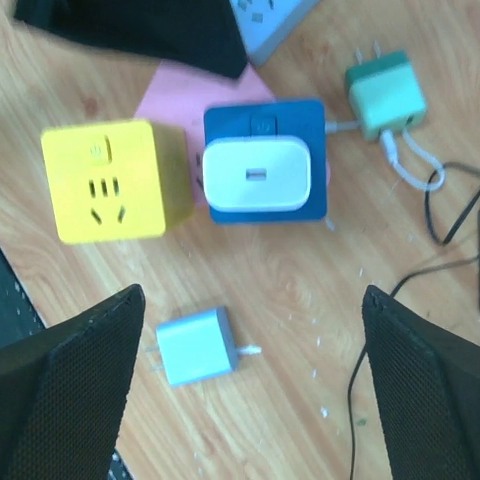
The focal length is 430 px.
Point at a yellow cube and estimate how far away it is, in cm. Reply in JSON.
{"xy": [116, 164], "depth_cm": 21.5}
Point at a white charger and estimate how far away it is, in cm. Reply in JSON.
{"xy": [257, 174], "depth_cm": 17.0}
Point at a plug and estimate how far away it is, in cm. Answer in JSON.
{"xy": [381, 80], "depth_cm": 27.0}
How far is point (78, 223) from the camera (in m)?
0.222
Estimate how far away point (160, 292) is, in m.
0.305
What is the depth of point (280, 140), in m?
0.167
